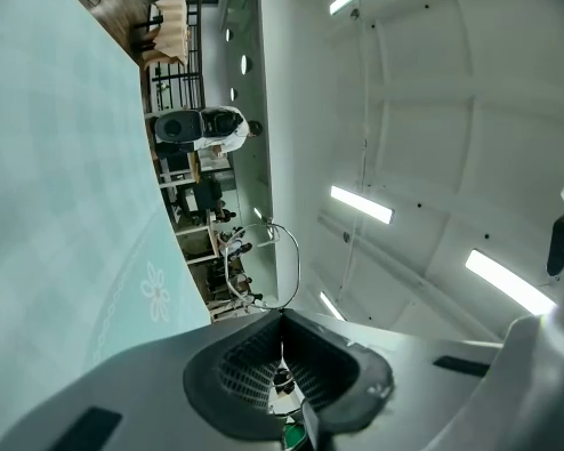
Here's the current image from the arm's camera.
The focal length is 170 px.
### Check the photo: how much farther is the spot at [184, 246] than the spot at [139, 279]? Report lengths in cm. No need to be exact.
about 319 centimeters

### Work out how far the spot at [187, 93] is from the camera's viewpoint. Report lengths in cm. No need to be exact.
about 297 centimeters

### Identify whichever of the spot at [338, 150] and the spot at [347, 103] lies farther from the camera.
the spot at [338, 150]

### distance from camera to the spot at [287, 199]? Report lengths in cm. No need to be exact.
about 401 centimeters

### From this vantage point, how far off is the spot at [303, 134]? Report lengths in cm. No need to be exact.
about 355 centimeters

